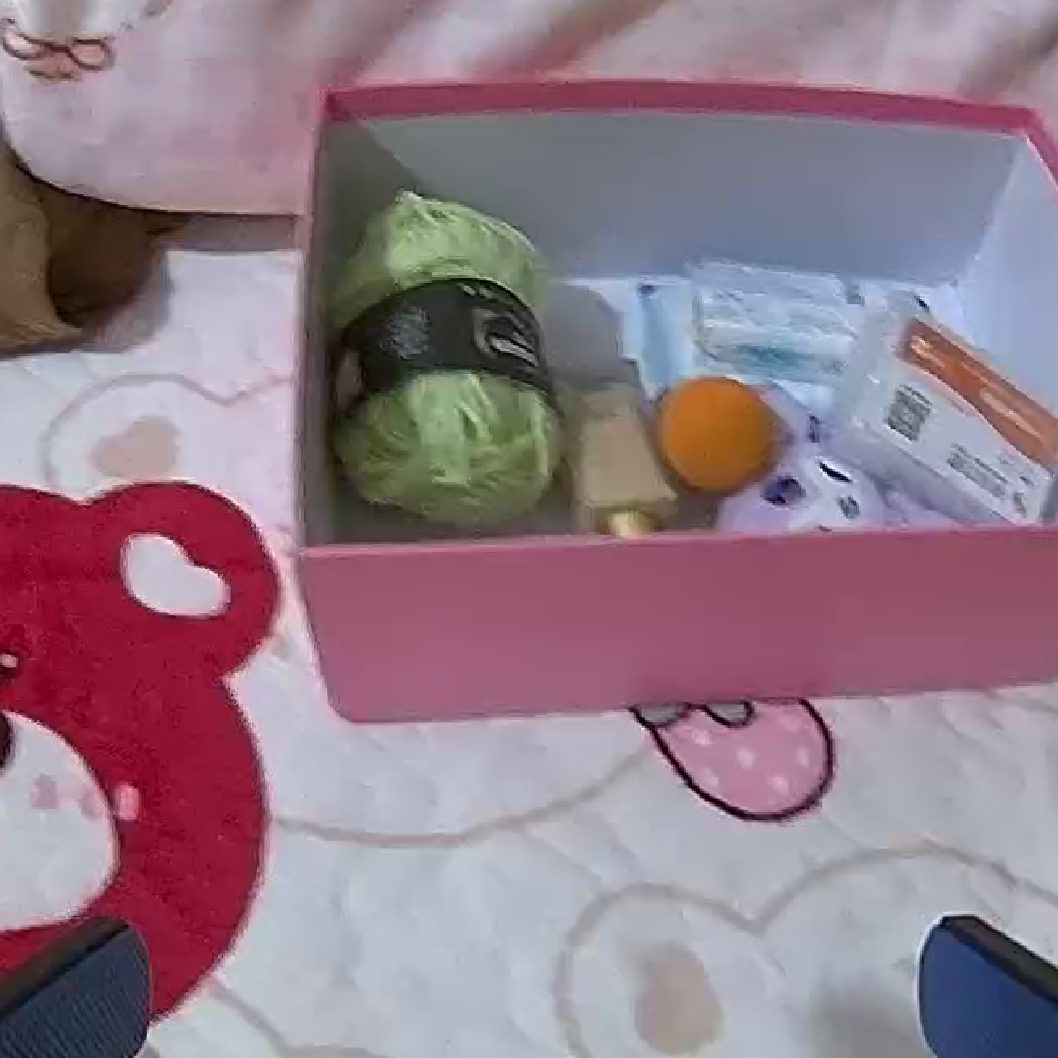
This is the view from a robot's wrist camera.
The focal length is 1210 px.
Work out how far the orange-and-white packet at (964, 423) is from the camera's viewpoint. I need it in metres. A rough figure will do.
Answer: 0.41 metres
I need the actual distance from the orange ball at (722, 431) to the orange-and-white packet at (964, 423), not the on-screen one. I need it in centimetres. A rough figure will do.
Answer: 9 centimetres
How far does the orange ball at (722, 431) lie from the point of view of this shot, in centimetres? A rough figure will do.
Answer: 41 centimetres
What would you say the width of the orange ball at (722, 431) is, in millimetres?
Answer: 43 millimetres
